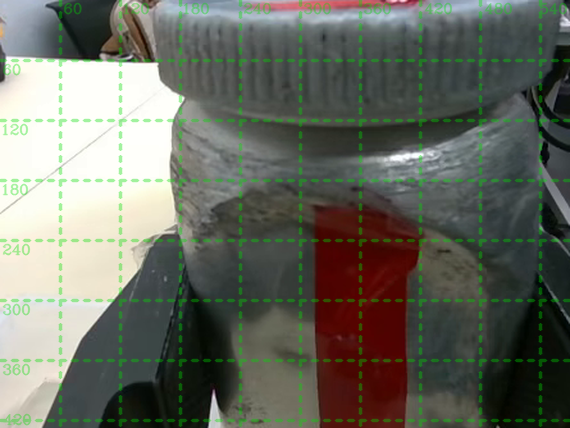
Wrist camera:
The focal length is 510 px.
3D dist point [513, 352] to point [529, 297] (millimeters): 8
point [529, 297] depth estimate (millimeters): 68
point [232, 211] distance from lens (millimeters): 59
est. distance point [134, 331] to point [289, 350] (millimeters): 20
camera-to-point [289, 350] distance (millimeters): 65
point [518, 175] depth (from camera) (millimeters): 60
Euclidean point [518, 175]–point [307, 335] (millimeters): 32
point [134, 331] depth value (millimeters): 65
